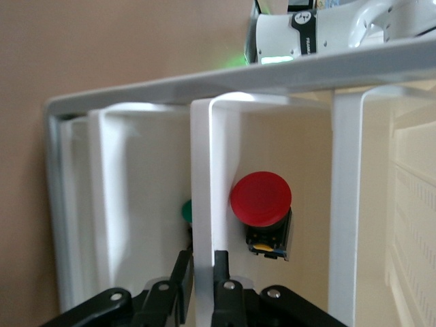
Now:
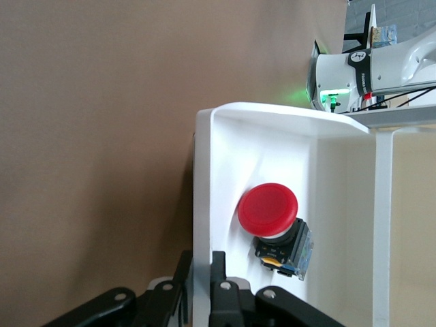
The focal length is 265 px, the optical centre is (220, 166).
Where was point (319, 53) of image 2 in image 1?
[259, 13]
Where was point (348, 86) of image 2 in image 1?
[292, 53]
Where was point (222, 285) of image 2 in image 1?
on the gripper
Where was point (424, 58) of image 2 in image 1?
[371, 23]
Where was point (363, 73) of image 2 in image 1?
[308, 38]
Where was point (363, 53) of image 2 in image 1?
[308, 14]
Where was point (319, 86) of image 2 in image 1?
[259, 52]
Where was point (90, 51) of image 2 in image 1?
out of view
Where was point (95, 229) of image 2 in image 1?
out of view
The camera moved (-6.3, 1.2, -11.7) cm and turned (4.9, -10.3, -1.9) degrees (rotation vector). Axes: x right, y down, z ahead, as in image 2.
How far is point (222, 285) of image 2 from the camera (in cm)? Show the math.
Same point in image 1: it moves with the camera, so can't triangulate
Depth by eye: about 11.8 cm
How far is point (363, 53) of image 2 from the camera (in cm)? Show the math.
Same point in image 1: (308, 14)
Lens distortion: small
Corrected for the turn = (308, 14) rotated by (-4.9, 10.3, 1.9) degrees = (364, 36)
Parallax in y = 36 - 53 = -17 px
Pixels from centre = 36 - 166 = -130 px
Depth = (focal length * move down - pixels from centre * move ahead) / parallax = (265 * 1.2 - (-130) * (-11.7)) / (-17) = (318 - 1521) / (-17) = -1203 / (-17) = 70.8 cm
